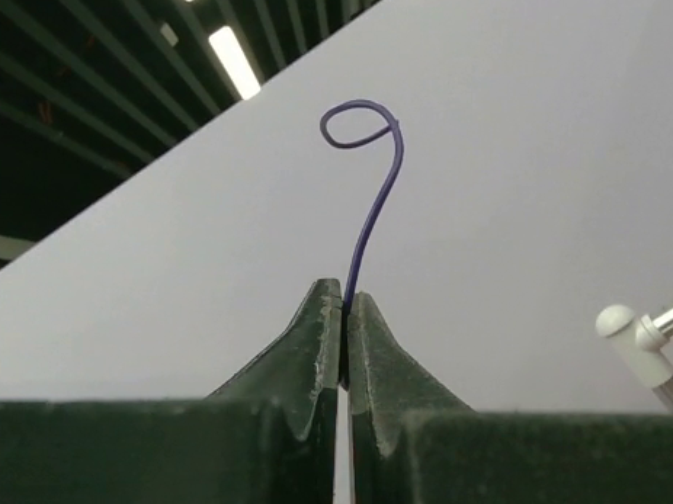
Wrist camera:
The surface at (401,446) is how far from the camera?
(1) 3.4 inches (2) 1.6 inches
2
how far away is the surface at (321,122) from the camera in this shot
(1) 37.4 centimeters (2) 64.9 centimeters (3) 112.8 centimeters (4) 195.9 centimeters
2
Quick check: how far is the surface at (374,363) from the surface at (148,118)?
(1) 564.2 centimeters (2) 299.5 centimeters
2
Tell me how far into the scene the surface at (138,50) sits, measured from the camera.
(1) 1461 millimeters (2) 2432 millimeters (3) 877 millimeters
2
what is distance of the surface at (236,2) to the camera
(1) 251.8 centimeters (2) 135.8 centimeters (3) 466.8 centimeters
1
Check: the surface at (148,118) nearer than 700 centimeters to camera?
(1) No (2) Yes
2
